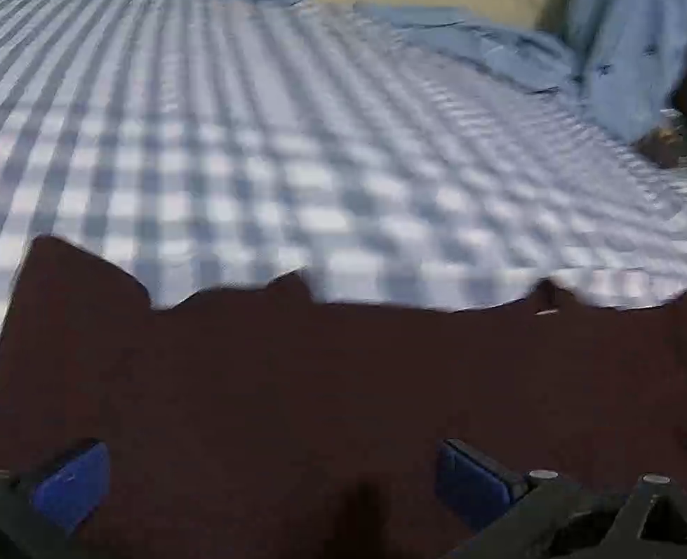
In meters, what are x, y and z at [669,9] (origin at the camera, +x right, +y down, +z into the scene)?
(0.757, -0.615, 0.891)

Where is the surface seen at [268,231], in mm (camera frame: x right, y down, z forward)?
(-45, -29, 313)

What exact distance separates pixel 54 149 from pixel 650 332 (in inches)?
18.16

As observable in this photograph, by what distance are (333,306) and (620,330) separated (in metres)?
0.23

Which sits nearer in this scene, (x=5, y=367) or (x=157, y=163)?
(x=5, y=367)

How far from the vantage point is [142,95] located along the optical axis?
408 millimetres

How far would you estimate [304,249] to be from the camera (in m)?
0.31

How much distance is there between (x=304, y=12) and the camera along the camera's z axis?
2.840 feet

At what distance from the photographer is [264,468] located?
0.18 m

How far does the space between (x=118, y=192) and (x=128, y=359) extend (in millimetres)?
138

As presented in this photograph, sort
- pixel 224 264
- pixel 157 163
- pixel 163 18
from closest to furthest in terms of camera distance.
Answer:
pixel 224 264 < pixel 157 163 < pixel 163 18

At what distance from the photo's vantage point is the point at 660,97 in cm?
97.0

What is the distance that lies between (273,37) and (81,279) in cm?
55.5

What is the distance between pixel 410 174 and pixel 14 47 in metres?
0.43

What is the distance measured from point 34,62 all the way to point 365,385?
444mm

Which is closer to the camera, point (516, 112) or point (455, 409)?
point (455, 409)

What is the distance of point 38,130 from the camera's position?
322 mm

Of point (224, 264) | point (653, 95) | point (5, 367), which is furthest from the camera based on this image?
point (653, 95)

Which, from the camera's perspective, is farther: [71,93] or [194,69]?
[194,69]

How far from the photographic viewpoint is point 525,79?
972 mm

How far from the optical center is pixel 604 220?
0.55 metres

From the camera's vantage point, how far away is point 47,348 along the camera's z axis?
193 mm

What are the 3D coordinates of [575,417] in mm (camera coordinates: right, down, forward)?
(126, 71, 253)
